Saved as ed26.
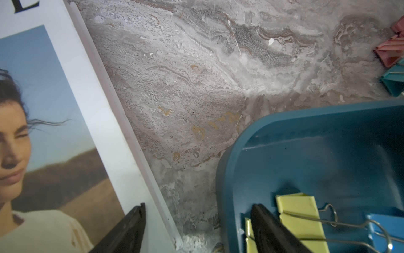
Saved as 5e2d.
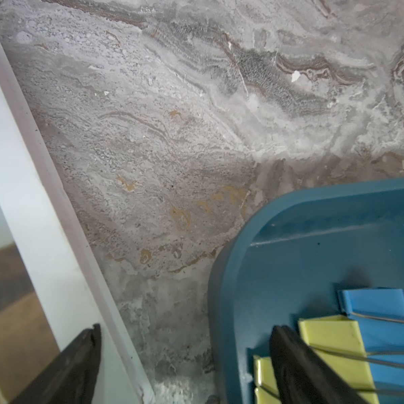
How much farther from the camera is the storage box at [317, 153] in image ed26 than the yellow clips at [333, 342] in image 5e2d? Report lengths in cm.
3.1cm.

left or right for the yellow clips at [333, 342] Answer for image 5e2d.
Right.

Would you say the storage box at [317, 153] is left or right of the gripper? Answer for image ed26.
Right.

